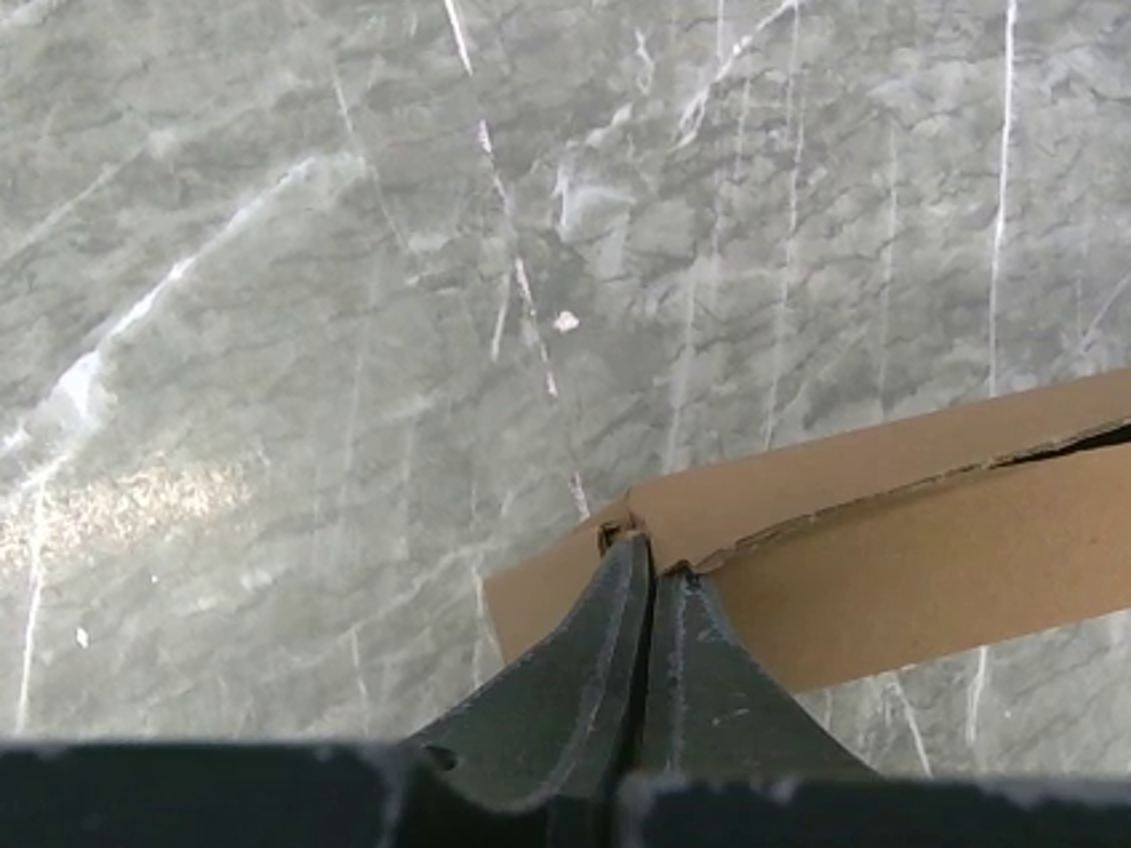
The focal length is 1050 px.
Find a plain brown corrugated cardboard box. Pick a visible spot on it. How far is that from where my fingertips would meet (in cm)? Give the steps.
Where the fingertips would meet: pixel (661, 571), depth ≈ 14.9 cm
Plain brown corrugated cardboard box: pixel (988, 521), depth ≈ 17.2 cm
Ahead = object depth − fingertip depth = 17.2 − 14.9 = 2.3 cm
Right of the fingertips ≈ 5.3 cm
Down from the fingertips ≈ -0.5 cm
Total distance = √(ahead² + right² + down²) = √(2.3² + 5.3² + (-0.5)²) = 5.8 cm
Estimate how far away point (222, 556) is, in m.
0.256
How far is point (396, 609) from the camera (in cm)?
26.8
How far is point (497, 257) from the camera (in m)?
0.289
